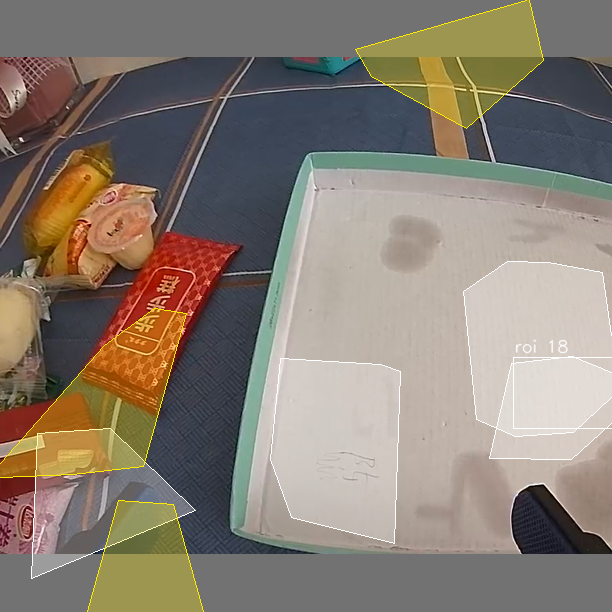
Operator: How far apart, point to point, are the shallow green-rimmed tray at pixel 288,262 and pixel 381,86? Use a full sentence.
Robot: The shallow green-rimmed tray at pixel 288,262 and pixel 381,86 sit about 25.1 cm from each other.
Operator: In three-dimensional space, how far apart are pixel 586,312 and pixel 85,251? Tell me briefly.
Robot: Straight-line distance, pixel 586,312 to pixel 85,251: 31.3 cm.
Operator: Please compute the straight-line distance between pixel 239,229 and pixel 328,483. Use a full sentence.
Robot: The straight-line distance between pixel 239,229 and pixel 328,483 is 17.4 cm.
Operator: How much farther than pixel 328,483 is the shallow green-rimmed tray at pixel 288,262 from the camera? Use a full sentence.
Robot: Relative to pixel 328,483, the shallow green-rimmed tray at pixel 288,262 is further back by 4.3 cm.
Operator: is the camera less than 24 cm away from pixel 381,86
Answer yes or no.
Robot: No.
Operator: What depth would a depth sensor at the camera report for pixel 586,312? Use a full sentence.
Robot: The camera depth at pixel 586,312 is 21.1 cm.
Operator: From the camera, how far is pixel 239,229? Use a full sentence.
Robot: Looking through the camera, pixel 239,229 is about 28.1 cm away.
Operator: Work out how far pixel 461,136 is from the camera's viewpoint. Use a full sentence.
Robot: Seen from the camera, pixel 461,136 lies at a depth of 31.2 cm.
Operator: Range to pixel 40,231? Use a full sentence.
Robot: The range from the camera to pixel 40,231 is 26.7 cm.
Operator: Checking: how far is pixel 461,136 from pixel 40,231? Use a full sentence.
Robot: Pixel 461,136 and pixel 40,231 sit about 33.3 cm from each other.
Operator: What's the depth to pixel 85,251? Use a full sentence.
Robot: The distance between the lens and pixel 85,251 is 25.1 cm.
